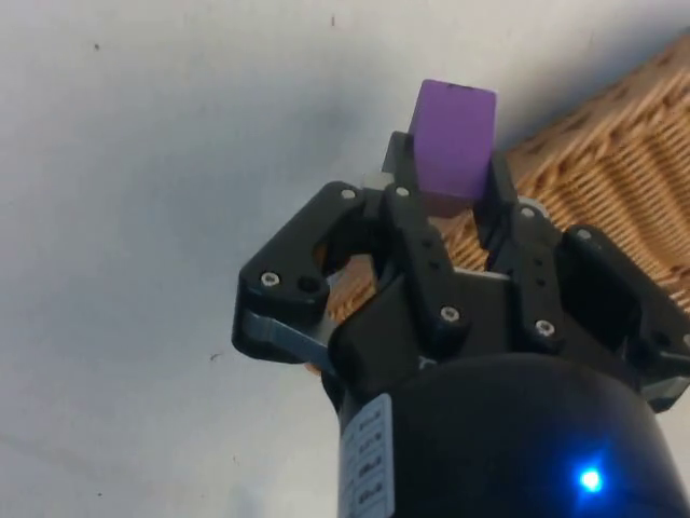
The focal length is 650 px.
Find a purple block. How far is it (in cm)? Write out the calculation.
Pixel: (451, 146)
Edges: (439, 197), (460, 85)
Size in pixels = √((460 − 439)² + (197 − 85)²) = 114 px
True size ≈ 4.0 cm
Distance = focal length × true size ÷ size in pixels = 650 × 4.0 ÷ 114 = 22.8 cm
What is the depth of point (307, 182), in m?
0.369
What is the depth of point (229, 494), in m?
0.578
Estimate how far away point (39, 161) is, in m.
0.357
